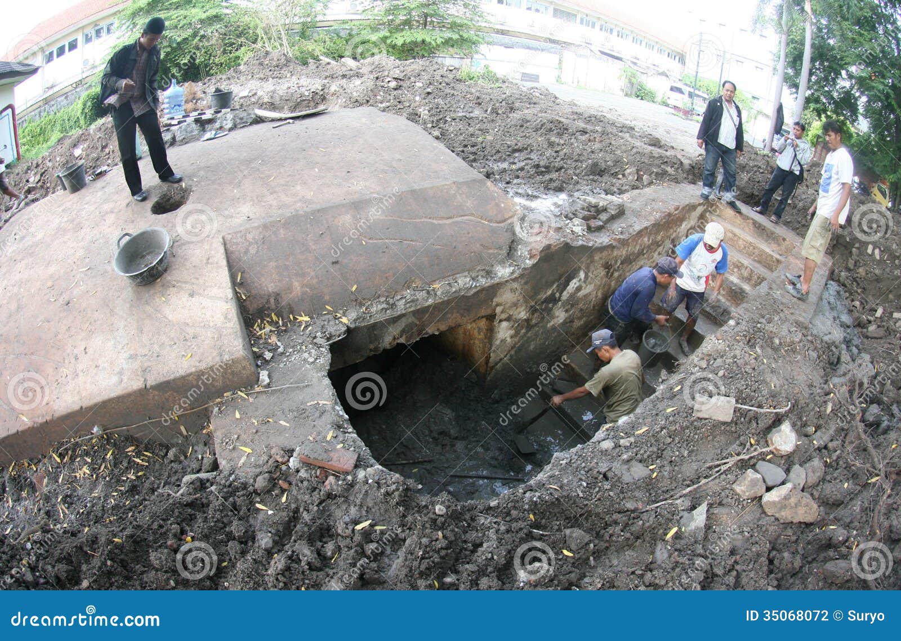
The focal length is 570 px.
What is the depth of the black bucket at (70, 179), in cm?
548.8
